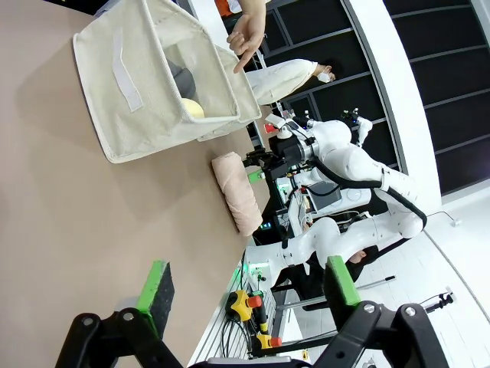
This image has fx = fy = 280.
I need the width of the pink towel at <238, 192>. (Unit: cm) About 8 centimetres.
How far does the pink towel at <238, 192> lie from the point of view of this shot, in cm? About 69 centimetres from the camera.
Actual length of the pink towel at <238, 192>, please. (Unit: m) It comes to about 0.21 metres.
